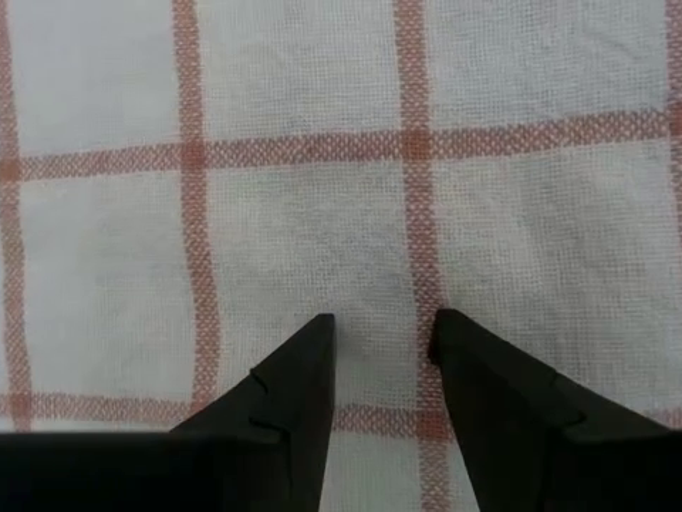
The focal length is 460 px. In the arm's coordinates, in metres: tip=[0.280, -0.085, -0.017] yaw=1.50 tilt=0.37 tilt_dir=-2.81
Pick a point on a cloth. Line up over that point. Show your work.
Cloth: at (380, 278)
Going straight down, the gripper lands at: (392, 335)
Offset right in the image ~ -0.002 m
Offset up in the image ~ 0.014 m
Image right, in the arm's axes = (cos(yaw), sin(yaw)) = (cos(1.50), sin(1.50)) = (0.071, 0.997)
Image up, in the arm's axes = (-sin(yaw), cos(yaw)) = (-0.997, 0.071)
Move = offset right * image right + offset up * image up = -0.002 * (0.071, 0.997) + 0.014 * (-0.997, 0.071) = (-0.014, -0.001) m
Target = tip + move = (0.280, -0.085) + (-0.014, -0.001) = (0.266, -0.086) m
Distance to move = sqrt((-0.014)**2 + (-0.001)**2) = 0.014 m
Lined up before moving (within 0.02 m)? 0.014 < 0.02, so yes
